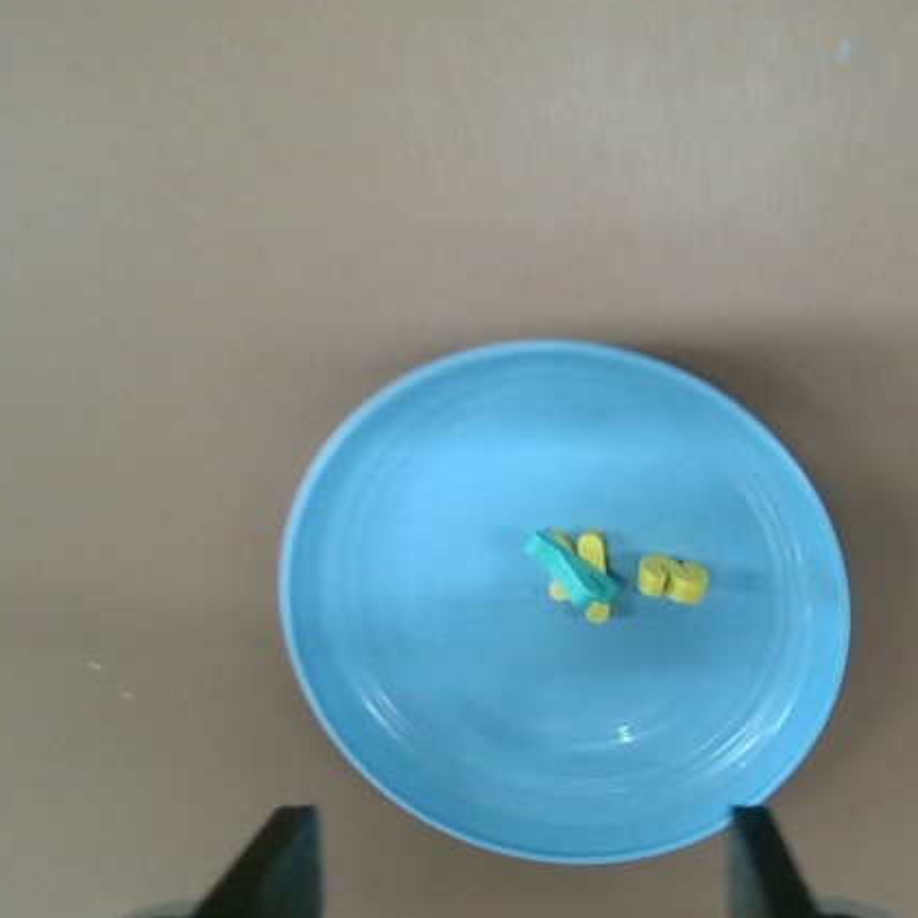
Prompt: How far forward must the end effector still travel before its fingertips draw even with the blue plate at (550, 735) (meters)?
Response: 0.158 m

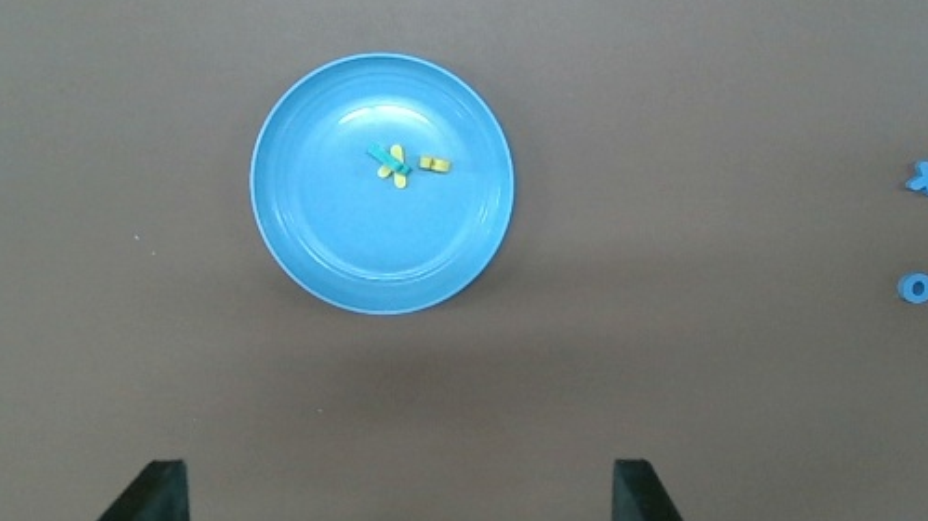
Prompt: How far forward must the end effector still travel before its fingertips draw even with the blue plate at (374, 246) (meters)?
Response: 0.400 m

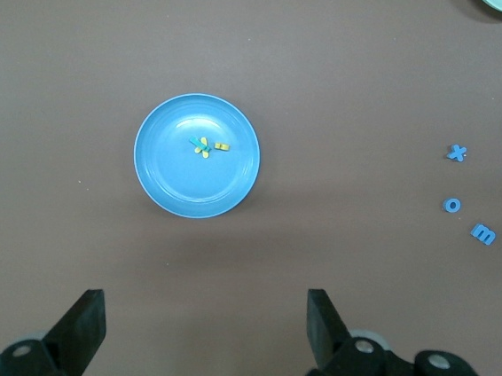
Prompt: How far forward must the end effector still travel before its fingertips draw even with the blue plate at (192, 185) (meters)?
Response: 0.399 m

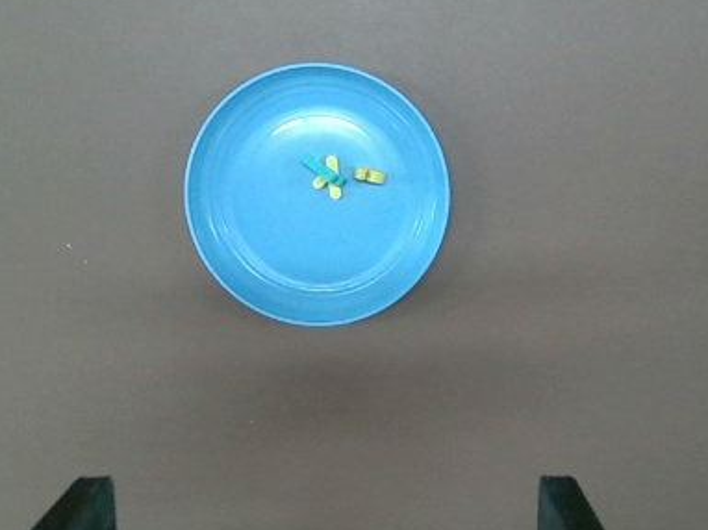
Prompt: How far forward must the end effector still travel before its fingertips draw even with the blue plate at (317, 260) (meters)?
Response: 0.396 m

